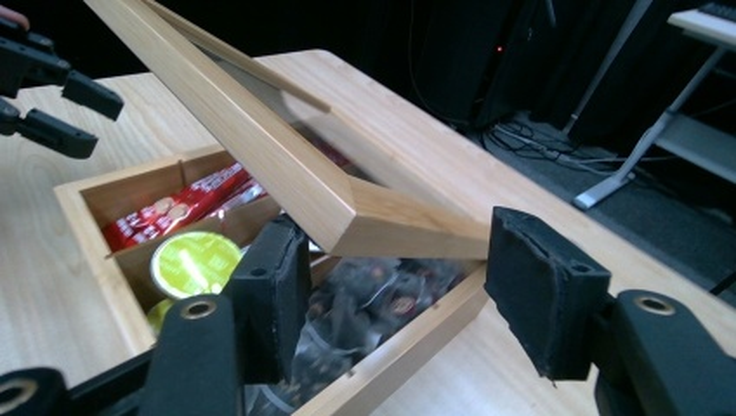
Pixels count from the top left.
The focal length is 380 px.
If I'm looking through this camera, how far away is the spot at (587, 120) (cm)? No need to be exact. 191
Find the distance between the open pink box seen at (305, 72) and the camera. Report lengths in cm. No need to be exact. can't see any open pink box
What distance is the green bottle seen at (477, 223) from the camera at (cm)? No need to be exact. can't see any green bottle
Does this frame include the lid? yes
